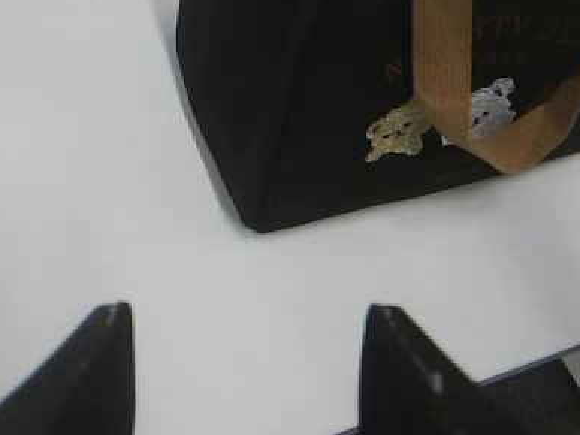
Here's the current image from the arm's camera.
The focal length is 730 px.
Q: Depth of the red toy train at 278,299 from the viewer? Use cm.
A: no red toy train visible
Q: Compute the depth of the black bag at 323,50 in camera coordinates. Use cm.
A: 31.7 cm
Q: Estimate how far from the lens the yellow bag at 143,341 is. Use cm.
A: not visible
